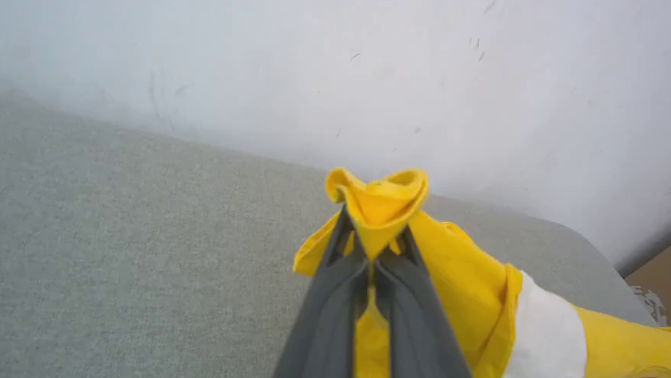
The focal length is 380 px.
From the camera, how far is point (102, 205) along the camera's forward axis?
0.318 metres

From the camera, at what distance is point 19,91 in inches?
18.87

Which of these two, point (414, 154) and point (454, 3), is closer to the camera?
point (454, 3)

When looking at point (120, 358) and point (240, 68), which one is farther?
point (240, 68)

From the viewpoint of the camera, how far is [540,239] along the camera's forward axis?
55.6 cm

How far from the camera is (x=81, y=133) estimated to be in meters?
0.368

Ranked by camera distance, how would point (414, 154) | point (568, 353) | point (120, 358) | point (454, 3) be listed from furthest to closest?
point (414, 154)
point (454, 3)
point (120, 358)
point (568, 353)

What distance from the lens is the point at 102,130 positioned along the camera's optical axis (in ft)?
1.237

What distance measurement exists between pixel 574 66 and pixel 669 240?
2.893ft

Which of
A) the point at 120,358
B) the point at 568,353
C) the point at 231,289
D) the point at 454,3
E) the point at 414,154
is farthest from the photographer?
the point at 414,154

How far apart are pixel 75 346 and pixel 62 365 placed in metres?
0.012

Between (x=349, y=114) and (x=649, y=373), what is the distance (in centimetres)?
47.0

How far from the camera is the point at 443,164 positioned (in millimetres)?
689

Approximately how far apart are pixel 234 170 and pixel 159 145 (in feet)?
0.244

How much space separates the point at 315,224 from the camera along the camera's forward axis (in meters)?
0.387

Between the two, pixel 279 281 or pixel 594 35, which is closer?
pixel 279 281

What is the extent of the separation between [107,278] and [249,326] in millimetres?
100

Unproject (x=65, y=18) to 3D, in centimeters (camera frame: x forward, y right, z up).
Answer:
(45.4, -31.7, 20.1)

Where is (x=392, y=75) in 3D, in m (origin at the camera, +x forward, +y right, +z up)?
(0.545, 0.084, 0.168)

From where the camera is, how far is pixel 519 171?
731mm

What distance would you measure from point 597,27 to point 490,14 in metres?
0.189

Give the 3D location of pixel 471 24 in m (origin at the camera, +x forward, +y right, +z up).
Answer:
(0.494, 0.191, 0.231)

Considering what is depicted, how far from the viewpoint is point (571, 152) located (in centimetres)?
70.9
